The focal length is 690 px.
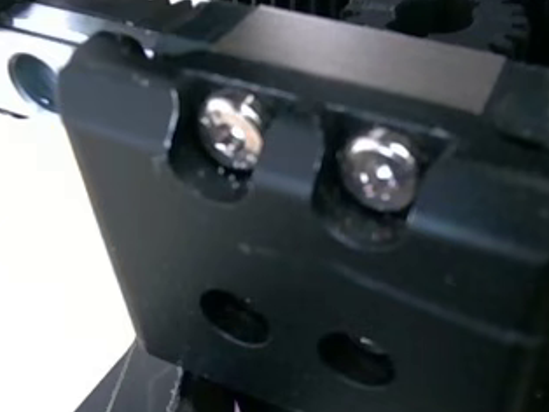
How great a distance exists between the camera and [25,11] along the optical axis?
0.064 metres

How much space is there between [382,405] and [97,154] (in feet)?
0.098

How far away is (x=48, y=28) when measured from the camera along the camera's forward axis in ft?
0.204

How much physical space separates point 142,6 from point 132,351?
0.115 ft

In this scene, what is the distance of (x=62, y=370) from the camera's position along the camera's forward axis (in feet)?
0.349

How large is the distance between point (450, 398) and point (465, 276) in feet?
0.036

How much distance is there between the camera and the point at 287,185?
50 millimetres

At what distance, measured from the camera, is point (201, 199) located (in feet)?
0.173

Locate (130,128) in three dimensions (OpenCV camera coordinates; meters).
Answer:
(-0.010, -0.006, 0.052)

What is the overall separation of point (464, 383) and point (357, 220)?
15 millimetres

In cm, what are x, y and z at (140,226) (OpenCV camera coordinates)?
(-1.1, 0.2, 5.6)

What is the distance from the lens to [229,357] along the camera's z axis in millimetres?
59

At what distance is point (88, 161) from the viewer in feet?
0.180

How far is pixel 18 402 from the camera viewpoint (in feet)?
0.338

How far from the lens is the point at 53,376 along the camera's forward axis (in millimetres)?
106

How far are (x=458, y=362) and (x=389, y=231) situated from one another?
11 millimetres

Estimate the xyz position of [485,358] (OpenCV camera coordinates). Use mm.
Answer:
(15, 11, 49)

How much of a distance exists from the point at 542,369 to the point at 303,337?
1.9 cm
